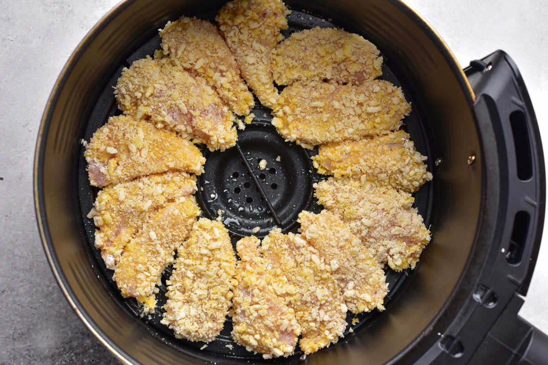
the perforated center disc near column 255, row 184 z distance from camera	0.368 m
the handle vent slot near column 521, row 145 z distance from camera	0.308 m
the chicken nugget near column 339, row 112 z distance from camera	0.356 m
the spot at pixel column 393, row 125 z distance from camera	0.358 m
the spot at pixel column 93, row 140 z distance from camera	0.349 m
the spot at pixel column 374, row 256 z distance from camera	0.355 m
